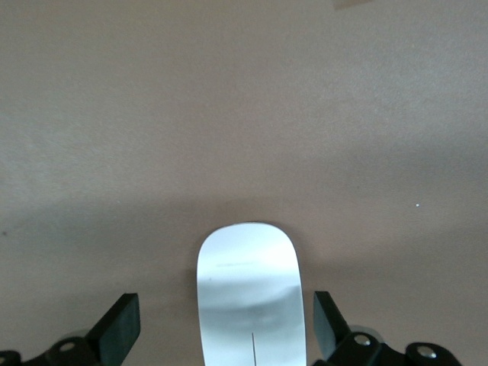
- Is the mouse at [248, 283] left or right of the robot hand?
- Looks like right.
